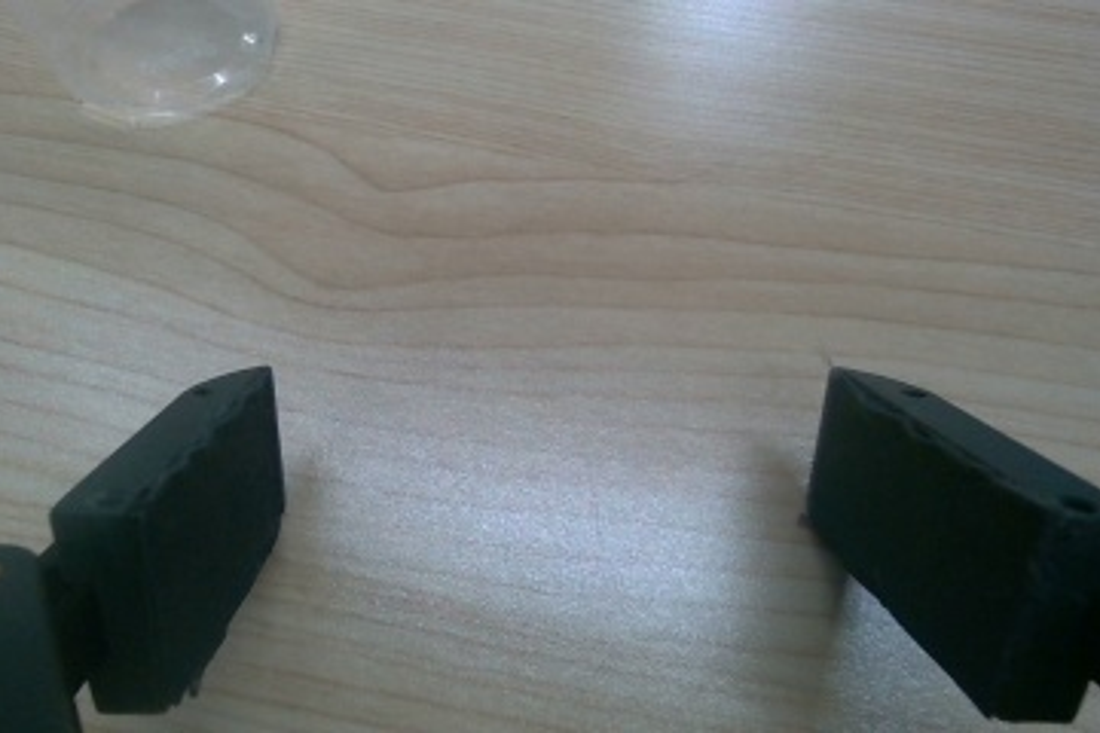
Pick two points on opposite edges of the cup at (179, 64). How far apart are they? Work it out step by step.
Actual span: about 5.1 cm
Edge pixels: (50, 64), (270, 64)
Span in pixels = 270 - 50 = 220 px
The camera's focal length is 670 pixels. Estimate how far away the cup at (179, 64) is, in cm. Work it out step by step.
Distance = focal length * actual span / span in pixels = 670 * 5.1 / 220 = 15.5 cm
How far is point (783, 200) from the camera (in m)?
0.13
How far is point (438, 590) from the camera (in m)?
0.10
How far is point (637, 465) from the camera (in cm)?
10.6
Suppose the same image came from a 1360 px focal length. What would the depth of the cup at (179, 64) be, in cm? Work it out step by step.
Distance = focal length * actual span / span in pixels = 1360 * 5.1 / 220 = 31.5 cm
